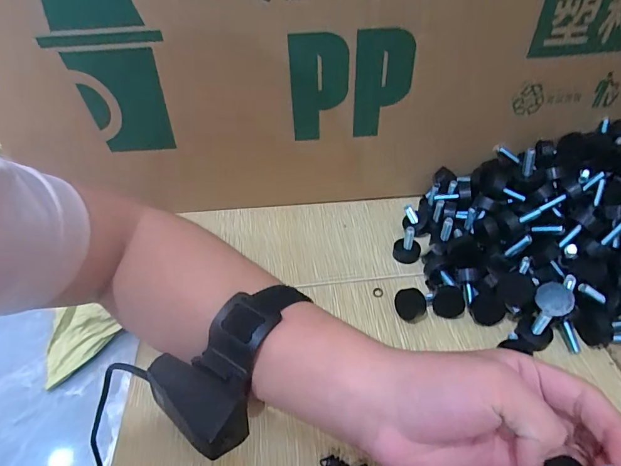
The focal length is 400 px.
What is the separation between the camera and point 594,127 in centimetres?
38.7

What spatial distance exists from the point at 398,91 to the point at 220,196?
20.2 cm

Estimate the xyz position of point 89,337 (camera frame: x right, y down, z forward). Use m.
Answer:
(-0.635, 0.301, 1.138)

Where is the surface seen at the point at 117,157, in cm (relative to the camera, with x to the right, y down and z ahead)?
(-18.1, -7.0, 37.2)

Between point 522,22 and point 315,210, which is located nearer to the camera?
point 522,22

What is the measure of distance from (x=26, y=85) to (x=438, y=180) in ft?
1.246

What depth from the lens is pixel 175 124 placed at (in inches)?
14.03

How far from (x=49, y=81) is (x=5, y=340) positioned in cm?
110.4

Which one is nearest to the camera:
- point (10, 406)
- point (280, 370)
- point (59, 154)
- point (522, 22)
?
point (280, 370)

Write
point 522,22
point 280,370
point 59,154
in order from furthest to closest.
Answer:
point 59,154 → point 522,22 → point 280,370

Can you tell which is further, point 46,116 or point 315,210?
point 315,210

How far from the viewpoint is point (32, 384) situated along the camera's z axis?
107.1 centimetres

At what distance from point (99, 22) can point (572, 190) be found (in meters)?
0.398

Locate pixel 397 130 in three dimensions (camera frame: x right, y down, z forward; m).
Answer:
(0.082, -0.097, 0.375)

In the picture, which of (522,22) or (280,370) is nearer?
(280,370)

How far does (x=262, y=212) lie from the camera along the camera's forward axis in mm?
428

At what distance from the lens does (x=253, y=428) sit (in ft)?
0.865

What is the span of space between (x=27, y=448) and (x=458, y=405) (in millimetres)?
1178

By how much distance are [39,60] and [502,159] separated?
1.381 ft

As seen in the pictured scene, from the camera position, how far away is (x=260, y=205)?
428 millimetres

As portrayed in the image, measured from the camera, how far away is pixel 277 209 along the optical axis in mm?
429

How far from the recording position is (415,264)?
361 millimetres

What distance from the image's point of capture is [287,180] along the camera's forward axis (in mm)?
409
